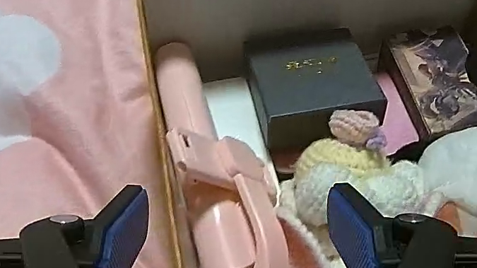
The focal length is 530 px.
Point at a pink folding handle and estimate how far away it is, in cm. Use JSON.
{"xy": [224, 200], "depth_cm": 26.4}
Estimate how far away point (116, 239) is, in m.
0.111
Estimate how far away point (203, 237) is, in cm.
25.8
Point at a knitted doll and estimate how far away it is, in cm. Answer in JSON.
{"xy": [344, 156], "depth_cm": 27.1}
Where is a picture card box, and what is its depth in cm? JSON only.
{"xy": [438, 72], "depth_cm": 34.4}
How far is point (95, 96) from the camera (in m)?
0.350
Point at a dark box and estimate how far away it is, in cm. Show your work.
Pixel: (311, 80)
Endpoints: (254, 100), (369, 67)
Apparent span = sqrt((369 - 254)^2 + (100 - 67)^2) = 120 px
Real span ≈ 7.6 cm
Depth = focal length * real span / apparent span = 530 * 7.6 / 120 = 33.6 cm
